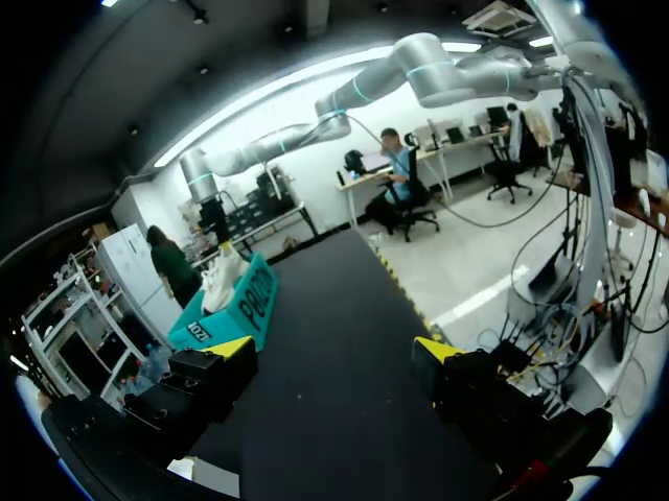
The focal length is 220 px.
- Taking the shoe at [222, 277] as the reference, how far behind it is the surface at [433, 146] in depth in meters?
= 2.20
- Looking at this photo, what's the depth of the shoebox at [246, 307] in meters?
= 0.57
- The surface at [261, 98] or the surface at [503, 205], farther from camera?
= surface at [261, 98]
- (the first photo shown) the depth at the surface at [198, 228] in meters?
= 3.25
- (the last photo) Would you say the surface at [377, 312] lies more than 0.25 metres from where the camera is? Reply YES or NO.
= YES
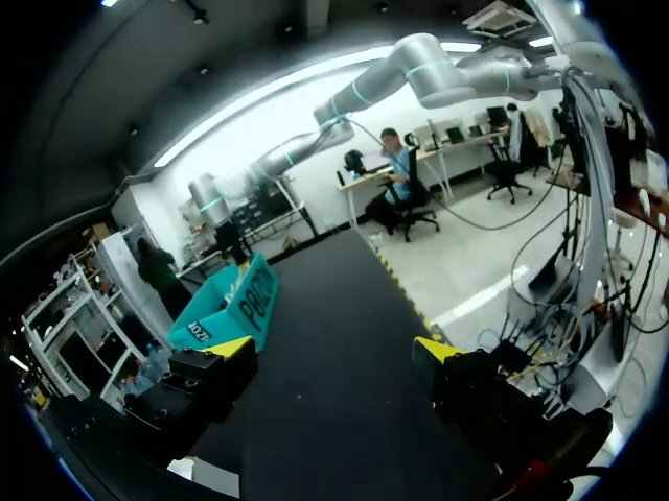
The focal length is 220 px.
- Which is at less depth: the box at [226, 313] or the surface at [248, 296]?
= box at [226, 313]
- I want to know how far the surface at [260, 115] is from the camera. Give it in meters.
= 2.68
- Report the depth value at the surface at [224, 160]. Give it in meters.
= 2.90
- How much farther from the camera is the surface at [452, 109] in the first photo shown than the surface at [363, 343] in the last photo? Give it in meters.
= 2.38
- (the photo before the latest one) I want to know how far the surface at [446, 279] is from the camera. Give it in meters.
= 1.58
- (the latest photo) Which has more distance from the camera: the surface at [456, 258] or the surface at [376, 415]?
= surface at [456, 258]
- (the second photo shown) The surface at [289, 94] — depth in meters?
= 2.59
